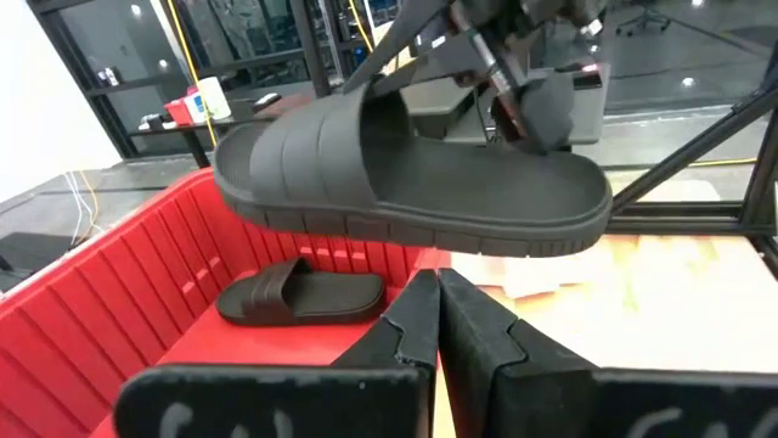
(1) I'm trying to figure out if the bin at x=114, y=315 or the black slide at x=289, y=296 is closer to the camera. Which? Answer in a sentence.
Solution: Weighing the bin at x=114, y=315 against the black slide at x=289, y=296 for camera distance, the nearer is the bin.
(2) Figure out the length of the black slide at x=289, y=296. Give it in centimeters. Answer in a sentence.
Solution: The physical length of the black slide at x=289, y=296 comes to roughly 27.0 centimeters.
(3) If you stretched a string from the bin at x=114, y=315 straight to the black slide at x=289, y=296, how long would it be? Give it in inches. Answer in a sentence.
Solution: The Euclidean distance from the bin at x=114, y=315 to the black slide at x=289, y=296 measures 9.2 inches.
